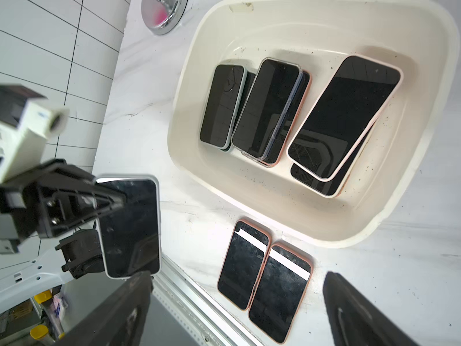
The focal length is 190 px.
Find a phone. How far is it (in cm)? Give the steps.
Location: (343, 116)
Endpoints: (319, 98), (368, 130)
Size in pixels = √((368 − 319)² + (130 − 98)²) = 59 px
Actual size ≈ 7.5 cm
Depth = focal length × actual size / size in pixels = 190 × 7.5 / 59 = 24.2 cm
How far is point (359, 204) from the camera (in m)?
0.28
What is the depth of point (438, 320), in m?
0.24
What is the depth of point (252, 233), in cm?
35.5
